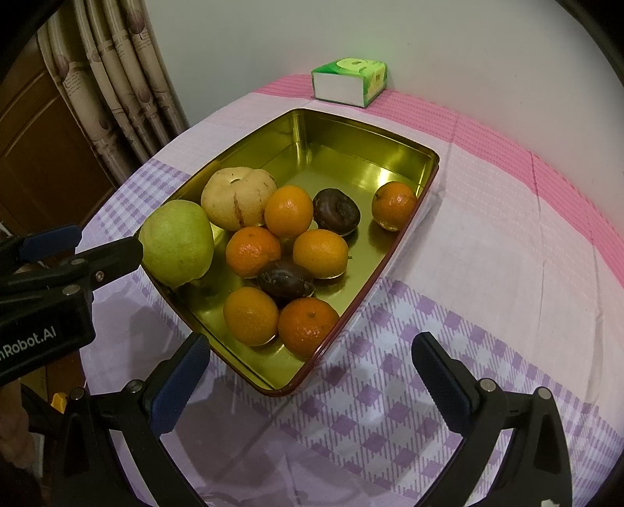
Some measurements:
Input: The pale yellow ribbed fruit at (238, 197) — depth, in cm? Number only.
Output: 16.7
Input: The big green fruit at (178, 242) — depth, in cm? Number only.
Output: 14.5
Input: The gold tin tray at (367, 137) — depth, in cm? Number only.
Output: 22.1
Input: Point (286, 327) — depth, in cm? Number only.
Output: 13.8
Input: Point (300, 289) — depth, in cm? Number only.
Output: 15.0
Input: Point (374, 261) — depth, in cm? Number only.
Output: 18.8
